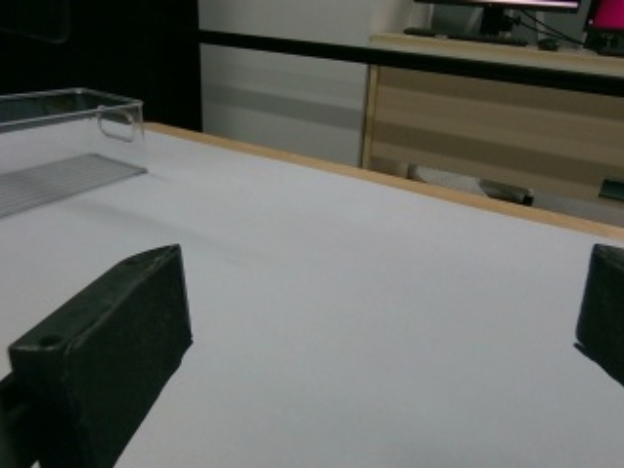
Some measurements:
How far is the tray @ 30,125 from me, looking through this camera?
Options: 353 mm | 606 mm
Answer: 353 mm
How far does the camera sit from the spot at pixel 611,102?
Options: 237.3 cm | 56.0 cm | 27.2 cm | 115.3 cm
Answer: 115.3 cm
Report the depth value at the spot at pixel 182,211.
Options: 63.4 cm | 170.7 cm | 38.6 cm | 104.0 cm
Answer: 38.6 cm
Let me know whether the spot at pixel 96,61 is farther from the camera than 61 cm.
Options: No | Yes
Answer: Yes
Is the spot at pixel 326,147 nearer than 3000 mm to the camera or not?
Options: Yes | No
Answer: Yes
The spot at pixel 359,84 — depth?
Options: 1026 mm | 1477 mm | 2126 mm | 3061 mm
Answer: 1477 mm
